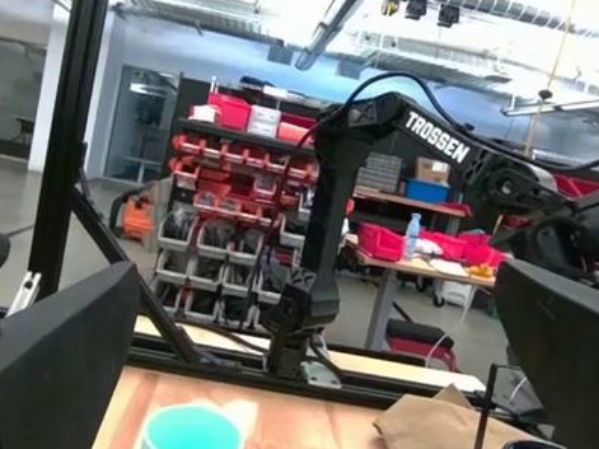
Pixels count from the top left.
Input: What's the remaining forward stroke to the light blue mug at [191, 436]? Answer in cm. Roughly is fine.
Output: 23
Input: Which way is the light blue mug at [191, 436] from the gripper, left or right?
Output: left
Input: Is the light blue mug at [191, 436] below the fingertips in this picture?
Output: yes
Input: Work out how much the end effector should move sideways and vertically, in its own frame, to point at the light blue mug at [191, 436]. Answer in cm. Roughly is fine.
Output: 8 to the left, 30 down
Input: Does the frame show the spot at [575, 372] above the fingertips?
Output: no
